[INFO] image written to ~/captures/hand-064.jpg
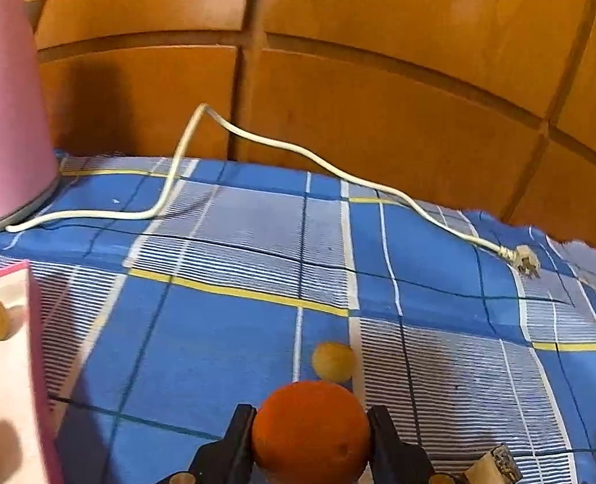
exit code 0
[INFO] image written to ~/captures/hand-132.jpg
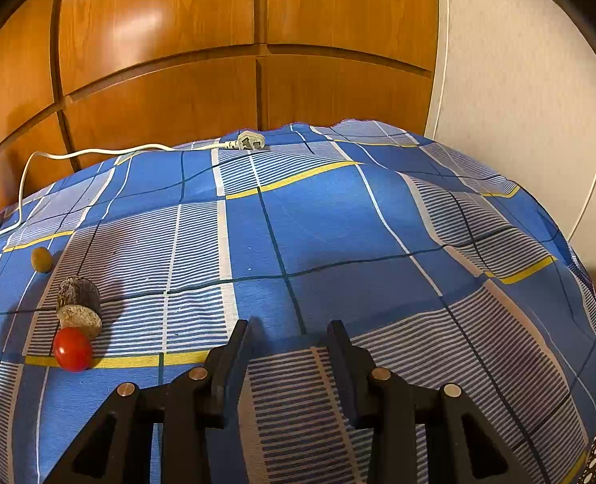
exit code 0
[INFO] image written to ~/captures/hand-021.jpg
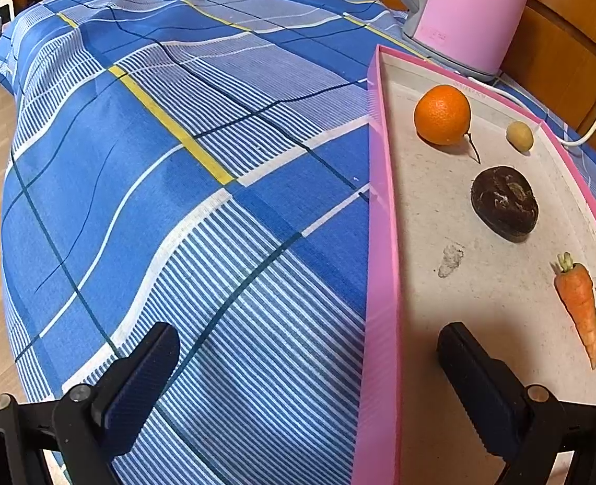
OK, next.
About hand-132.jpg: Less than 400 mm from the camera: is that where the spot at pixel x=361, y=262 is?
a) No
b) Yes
b
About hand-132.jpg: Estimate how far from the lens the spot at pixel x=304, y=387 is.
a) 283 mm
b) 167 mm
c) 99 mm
c
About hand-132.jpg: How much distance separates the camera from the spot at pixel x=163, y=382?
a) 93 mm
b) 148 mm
a
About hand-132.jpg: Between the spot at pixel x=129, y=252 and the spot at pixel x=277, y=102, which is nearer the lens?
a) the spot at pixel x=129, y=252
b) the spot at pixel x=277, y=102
a
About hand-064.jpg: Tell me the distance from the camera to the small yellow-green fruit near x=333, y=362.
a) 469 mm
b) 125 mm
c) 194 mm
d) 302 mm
c
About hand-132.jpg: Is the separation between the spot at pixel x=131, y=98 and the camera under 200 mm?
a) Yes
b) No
b
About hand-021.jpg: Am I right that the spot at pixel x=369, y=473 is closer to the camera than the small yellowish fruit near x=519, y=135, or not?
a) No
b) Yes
b
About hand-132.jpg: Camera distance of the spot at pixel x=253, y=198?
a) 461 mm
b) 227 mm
b
